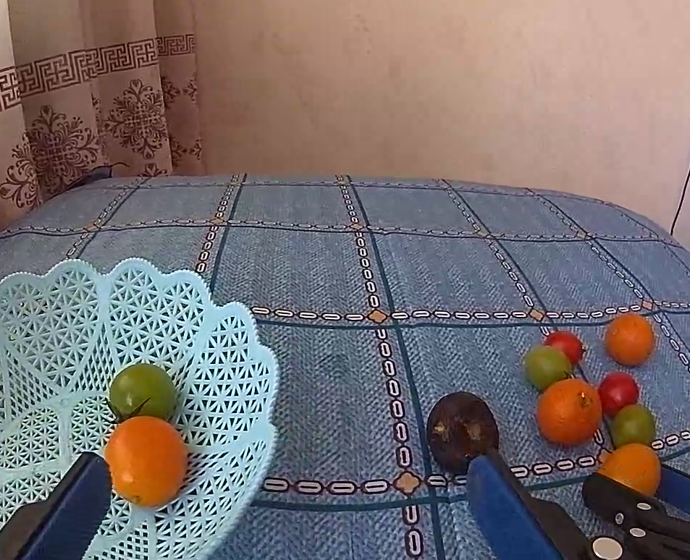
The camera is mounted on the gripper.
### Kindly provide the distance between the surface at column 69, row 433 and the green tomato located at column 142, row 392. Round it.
about 0.05 m

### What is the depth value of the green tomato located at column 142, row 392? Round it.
about 0.19 m

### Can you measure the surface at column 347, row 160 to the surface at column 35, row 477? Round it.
about 1.07 m

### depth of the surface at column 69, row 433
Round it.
about 0.19 m

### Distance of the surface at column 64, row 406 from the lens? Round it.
about 0.20 m

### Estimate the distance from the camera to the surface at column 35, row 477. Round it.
about 0.16 m

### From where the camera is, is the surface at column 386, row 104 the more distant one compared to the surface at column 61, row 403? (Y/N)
Y

